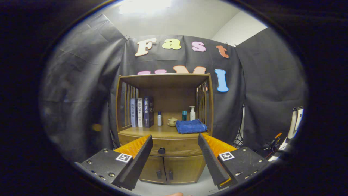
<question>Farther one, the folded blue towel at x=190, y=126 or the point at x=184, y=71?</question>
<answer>point at x=184, y=71</answer>
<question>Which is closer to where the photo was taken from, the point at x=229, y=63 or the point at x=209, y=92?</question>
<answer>point at x=209, y=92</answer>
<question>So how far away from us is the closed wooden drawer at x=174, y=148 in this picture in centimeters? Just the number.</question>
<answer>41.0</answer>
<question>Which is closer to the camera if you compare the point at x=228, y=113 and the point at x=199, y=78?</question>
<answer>point at x=199, y=78</answer>
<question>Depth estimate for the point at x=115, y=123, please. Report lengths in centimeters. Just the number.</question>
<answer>71.4</answer>
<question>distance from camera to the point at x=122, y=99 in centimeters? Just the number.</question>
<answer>77.5</answer>
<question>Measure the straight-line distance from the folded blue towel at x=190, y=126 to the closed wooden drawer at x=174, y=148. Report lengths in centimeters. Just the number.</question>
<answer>17.6</answer>
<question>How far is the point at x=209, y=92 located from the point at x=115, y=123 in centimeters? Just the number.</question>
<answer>87.7</answer>
